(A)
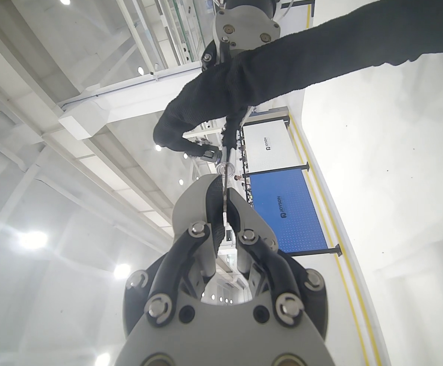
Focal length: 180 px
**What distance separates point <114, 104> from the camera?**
Approximately 436cm

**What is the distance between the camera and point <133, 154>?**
Approximately 524cm

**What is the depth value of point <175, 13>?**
Approximately 451cm

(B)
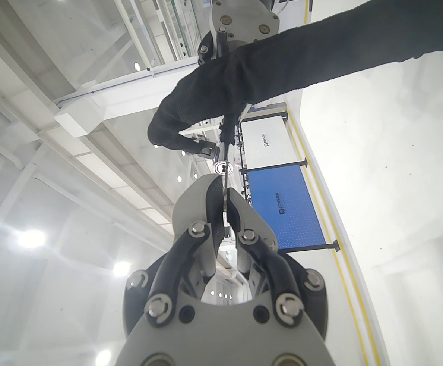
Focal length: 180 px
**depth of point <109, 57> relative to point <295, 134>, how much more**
Approximately 63cm

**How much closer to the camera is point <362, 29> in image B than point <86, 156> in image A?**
445cm

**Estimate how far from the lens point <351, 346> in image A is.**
Approximately 174cm

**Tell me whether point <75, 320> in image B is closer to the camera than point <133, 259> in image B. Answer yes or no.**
Yes

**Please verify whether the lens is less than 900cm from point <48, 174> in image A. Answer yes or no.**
Yes

